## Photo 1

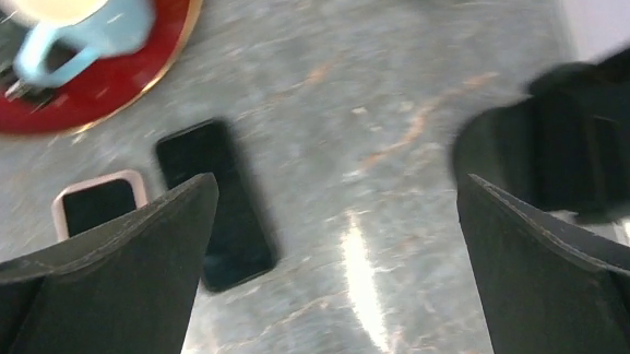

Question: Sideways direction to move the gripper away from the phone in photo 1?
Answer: right

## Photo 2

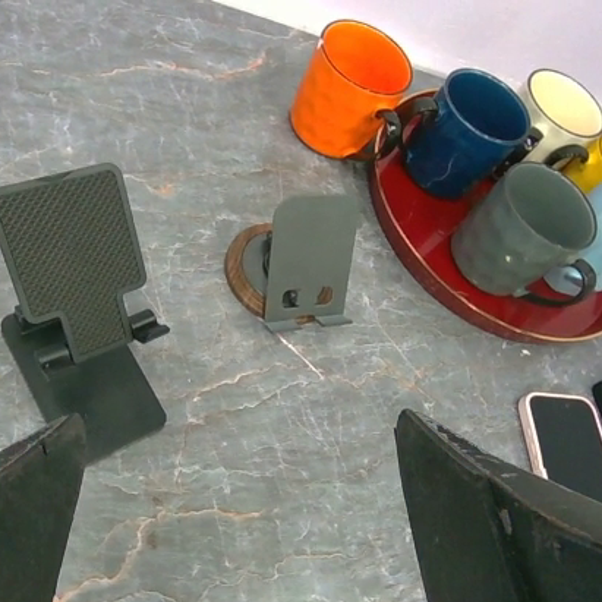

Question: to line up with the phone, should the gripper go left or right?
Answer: right

